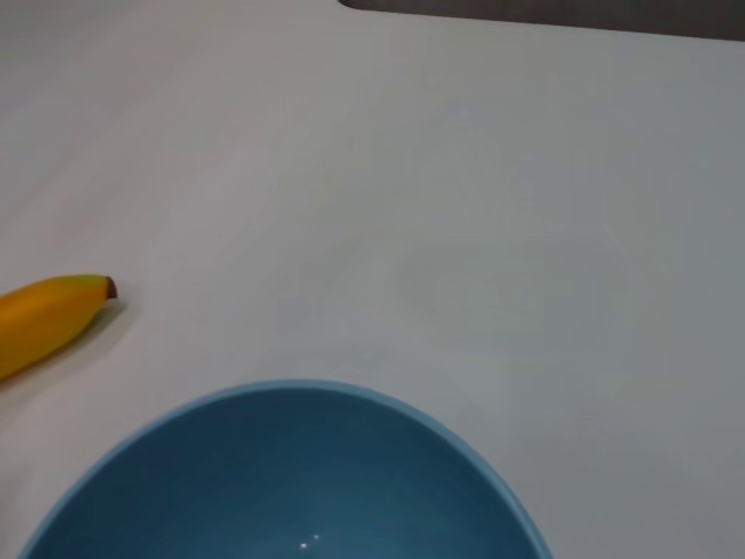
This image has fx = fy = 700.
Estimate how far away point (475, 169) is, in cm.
39.2
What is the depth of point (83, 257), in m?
0.412
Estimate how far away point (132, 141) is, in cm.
48.7
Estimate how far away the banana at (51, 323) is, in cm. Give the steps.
Physical size ≈ 3.5 cm
Edge pixels: (31, 283), (64, 346)
Size in the image = sqrt((64 - 31)^2 + (346 - 283)^2) = 71 px
Depth = focal length * physical size / size in the image = 700 * 3.5 / 71 = 34.5 cm
